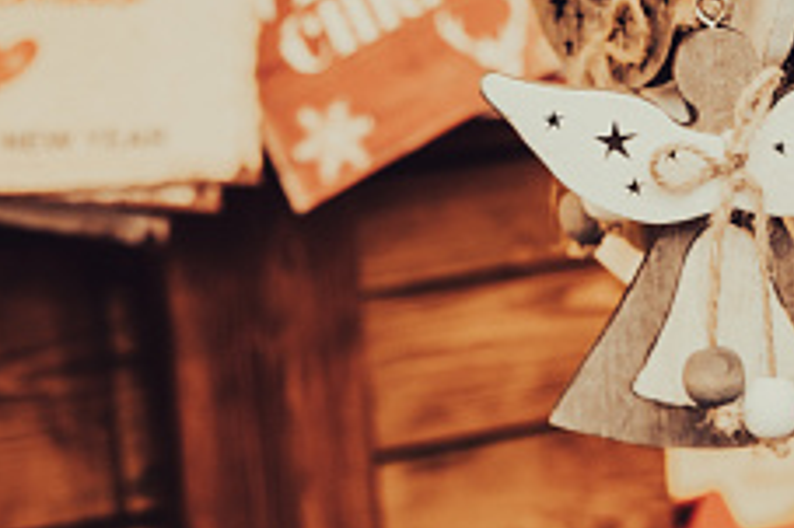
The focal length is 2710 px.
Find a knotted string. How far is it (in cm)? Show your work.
Location: (729, 190)
Edge pixels: (743, 89), (767, 372)
Size in the image = √((767 - 743)² + (372 - 89)²) = 284 px
Real size ≈ 6.1 cm
Depth = focal length · real size / size in the image = 2710 · 6.1 / 284 = 58.2 cm
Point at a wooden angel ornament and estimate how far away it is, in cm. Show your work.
Location: (722, 239)
Edge pixels: (704, 445), (739, 36)
Size in the image = √((739 - 704)² + (445 - 36)²) = 410 px
Real size ≈ 8.9 cm
Depth = focal length · real size / size in the image = 2710 · 8.9 / 410 = 58.8 cm
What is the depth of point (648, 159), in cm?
58.2
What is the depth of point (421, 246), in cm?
89.6
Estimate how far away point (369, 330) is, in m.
0.890
